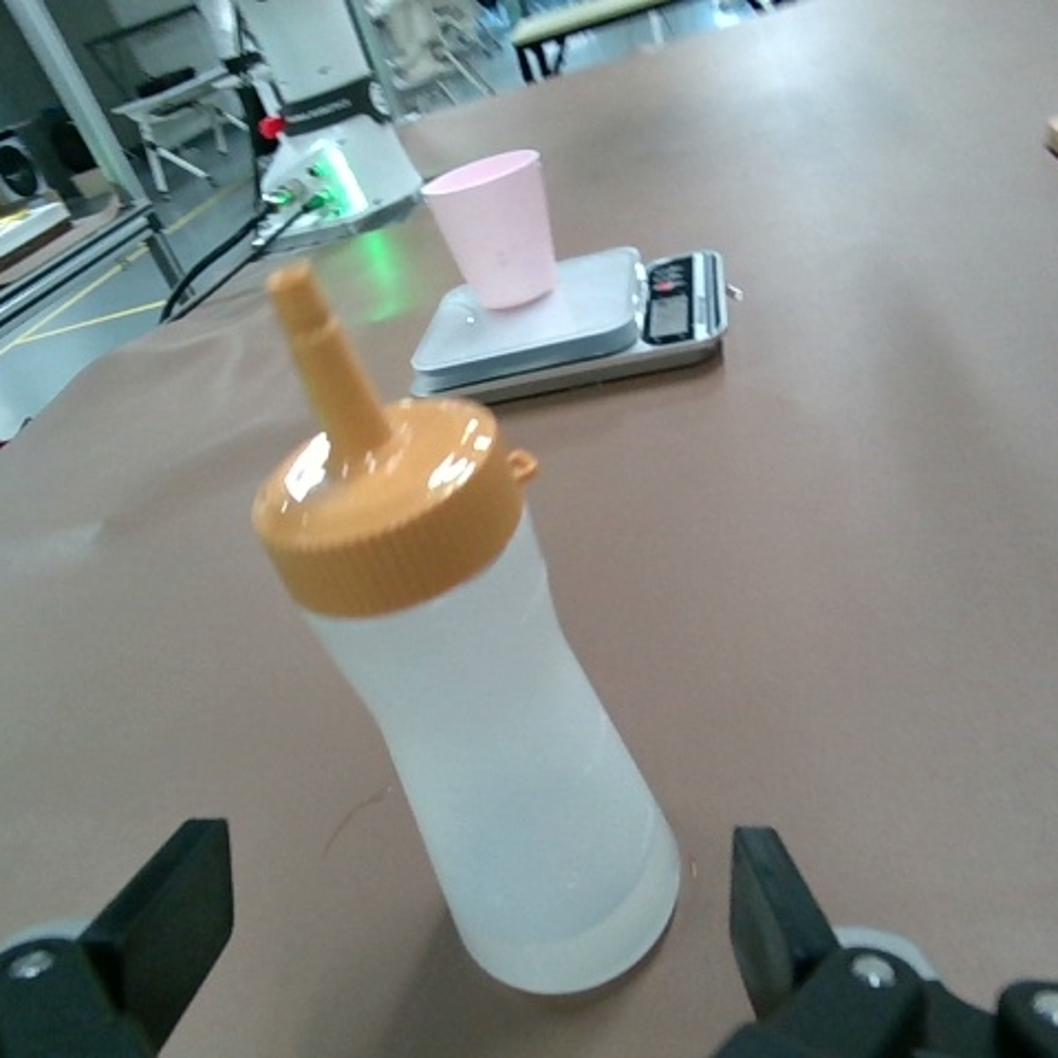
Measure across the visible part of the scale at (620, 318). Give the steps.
Real span ≈ 20.0 cm
Opposite edges: (414, 352), (724, 293)
Span in pixels = sqrt((724 - 414)^2 + (352 - 293)^2) = 316 px
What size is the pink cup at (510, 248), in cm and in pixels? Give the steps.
Real span ≈ 9.9 cm
Opposite edges: (475, 161), (530, 298)
Span in pixels = sqrt((530 - 475)^2 + (298 - 161)^2) = 148 px
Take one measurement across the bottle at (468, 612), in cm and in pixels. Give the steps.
Real span ≈ 4.8 cm
Opposite edges: (344, 675), (545, 574)
Span in pixels = sqrt((545 - 344)^2 + (675 - 574)^2) = 225 px
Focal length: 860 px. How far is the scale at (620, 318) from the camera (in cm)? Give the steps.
Depth = focal length * real span / span in pixels = 860 * 20.0 / 316 = 54.4 cm
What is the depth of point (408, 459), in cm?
16.3
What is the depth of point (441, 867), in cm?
22.1
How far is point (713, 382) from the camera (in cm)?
49.1
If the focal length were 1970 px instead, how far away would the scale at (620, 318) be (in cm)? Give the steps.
Depth = focal length * real span / span in pixels = 1970 * 20.0 / 316 = 124.7 cm
